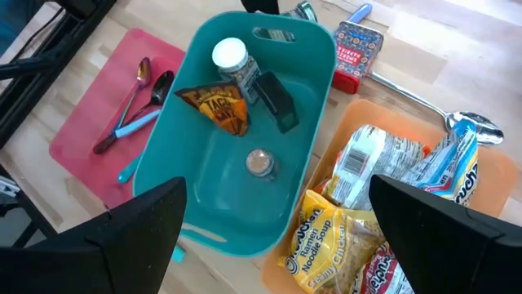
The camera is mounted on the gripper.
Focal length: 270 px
Query: Name the object, the white-lidded jar located at x=231, y=56 or the teal bin located at x=236, y=155, that is farther from the gripper's fingertips.
Result: teal bin
Query: In the picture, would the orange tray located at x=358, y=114 be moved right or left to get to the little round-lidded jar located at x=260, y=163?
Result: left
Query: Would a 10 cm forward shift leave the gripper's fingertips short of the little round-lidded jar located at x=260, y=163?
Result: yes
Query: How must the teal bin located at x=236, y=155 translate in the camera frame (left/right, up/down, forward/back) to arrive where the small black box located at x=276, y=100 is? Answer in cm. Positive means right and down and forward.
Result: [+5.7, -7.4, -7.0]
Query: what sideways direction should the red tin located at x=354, y=45 move in to be centred in the image horizontally?
Result: left
Query: Is the dark snack packet outside the sphere of radius 40 cm centered on the gripper fingertips?
Result: no
